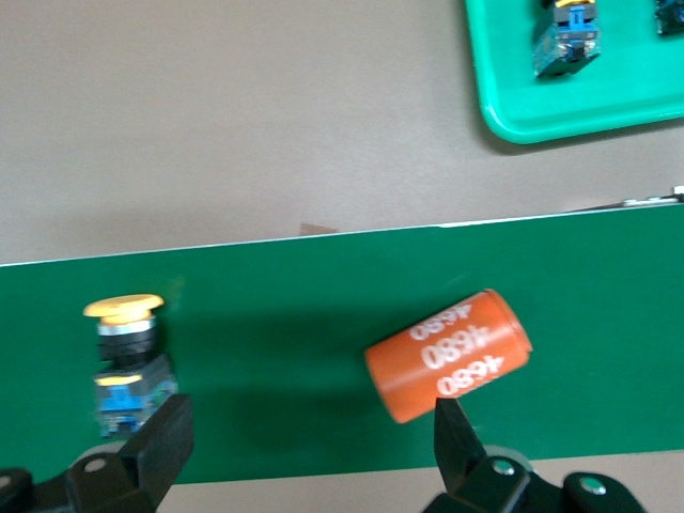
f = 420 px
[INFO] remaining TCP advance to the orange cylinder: 59 mm
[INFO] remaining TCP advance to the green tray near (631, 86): 160 mm
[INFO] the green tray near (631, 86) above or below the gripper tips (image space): Above
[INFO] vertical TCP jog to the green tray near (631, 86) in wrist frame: Up by 171 mm
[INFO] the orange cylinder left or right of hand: Right
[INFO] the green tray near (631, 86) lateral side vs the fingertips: Right
